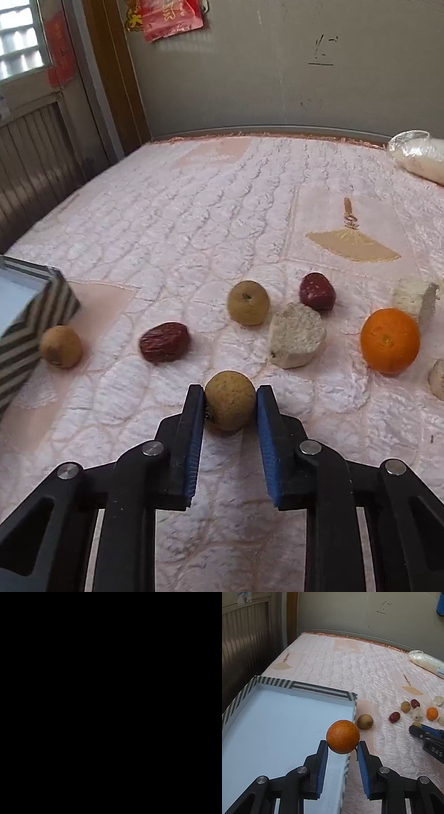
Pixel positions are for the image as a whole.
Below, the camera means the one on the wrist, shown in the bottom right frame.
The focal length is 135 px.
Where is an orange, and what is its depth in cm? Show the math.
Position in the image: (343, 736)
Edge pixels: (334, 752), (351, 721)
Size in pixels = √((351 − 334)² + (752 − 721)²) = 35 px
Real size ≈ 3.3 cm
Distance = focal length × real size / size in pixels = 135 × 3.3 / 35 = 12.7 cm
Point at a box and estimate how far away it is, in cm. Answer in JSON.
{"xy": [267, 728], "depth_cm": 20.7}
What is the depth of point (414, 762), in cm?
20.5
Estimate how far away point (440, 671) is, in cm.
44.0
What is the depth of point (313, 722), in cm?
23.2
